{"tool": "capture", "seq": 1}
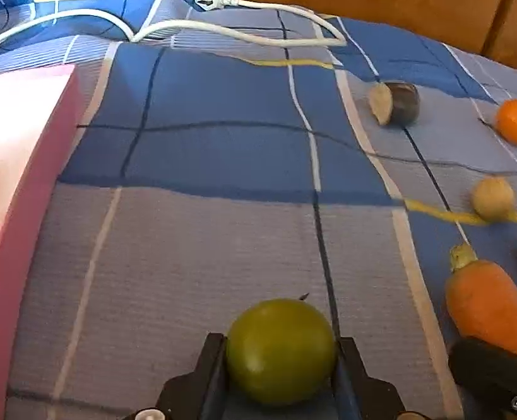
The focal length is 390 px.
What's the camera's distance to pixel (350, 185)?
0.196 m

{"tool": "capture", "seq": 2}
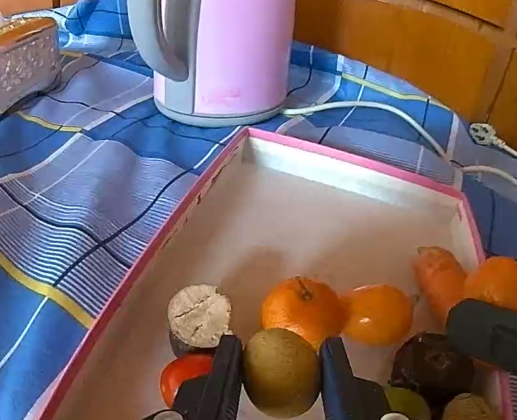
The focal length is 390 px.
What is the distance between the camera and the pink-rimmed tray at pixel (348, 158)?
0.297 m

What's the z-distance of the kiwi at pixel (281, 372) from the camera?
0.104 m

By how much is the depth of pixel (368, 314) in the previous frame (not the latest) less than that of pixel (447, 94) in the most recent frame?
0.336 m

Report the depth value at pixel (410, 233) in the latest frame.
0.272 m

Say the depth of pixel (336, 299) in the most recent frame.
0.177 m

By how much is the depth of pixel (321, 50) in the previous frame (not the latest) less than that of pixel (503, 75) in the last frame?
0.117 m

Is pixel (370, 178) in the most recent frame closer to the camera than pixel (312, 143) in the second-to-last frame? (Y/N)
N

